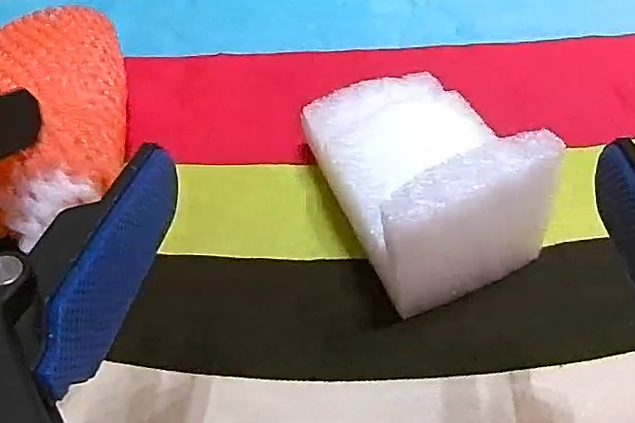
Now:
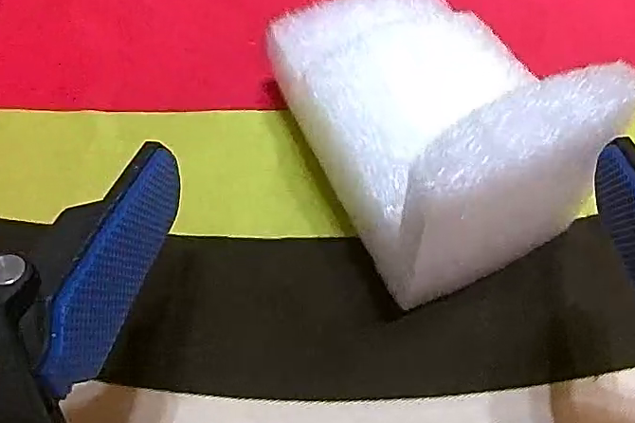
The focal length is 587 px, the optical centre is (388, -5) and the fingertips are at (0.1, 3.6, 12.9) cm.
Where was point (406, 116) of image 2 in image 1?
[405, 160]
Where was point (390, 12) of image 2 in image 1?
[395, 94]
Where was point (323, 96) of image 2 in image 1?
[342, 155]
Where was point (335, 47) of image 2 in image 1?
[353, 124]
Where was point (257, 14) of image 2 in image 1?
[293, 93]
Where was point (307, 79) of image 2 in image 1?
[332, 144]
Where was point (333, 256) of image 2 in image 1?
[343, 274]
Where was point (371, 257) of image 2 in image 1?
[376, 275]
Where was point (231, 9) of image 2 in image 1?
[271, 87]
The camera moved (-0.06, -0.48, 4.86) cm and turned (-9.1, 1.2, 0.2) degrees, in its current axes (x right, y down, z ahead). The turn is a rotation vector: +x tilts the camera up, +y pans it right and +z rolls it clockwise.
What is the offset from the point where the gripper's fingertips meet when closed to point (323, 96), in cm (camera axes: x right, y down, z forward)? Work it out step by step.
Match in image 1: (342, 155)
Lens distortion: too large to triangulate
Estimated depth: about 14.1 cm
Right of the camera = (x - centre x) * depth / focal length = (323 - 388) * 14.1 / 587 = -1.6 cm
Down from the camera = (y - centre y) * depth / focal length = (96 - (-5)) * 14.1 / 587 = 2.4 cm
From the fingertips = (right, down, depth) - fingertips = (-1.6, 2.4, 14.1) - (0.1, 3.6, 12.9) = (-1.7, -1.2, 1.2) cm
Between the fingers? maybe
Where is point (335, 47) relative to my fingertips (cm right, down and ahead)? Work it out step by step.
Match in image 1: (353, 124)
Lens distortion: too large to triangulate
Estimated depth: about 14.9 cm
Right of the camera = (x - centre x) * depth / focal length = (335 - 388) * 14.9 / 587 = -1.3 cm
Down from the camera = (y - centre y) * depth / focal length = (47 - (-5)) * 14.9 / 587 = 1.3 cm
From the fingertips = (right, down, depth) - fingertips = (-1.3, 1.3, 14.9) - (0.1, 3.6, 12.9) = (-1.4, -2.3, 2.0) cm
Between the fingers? no
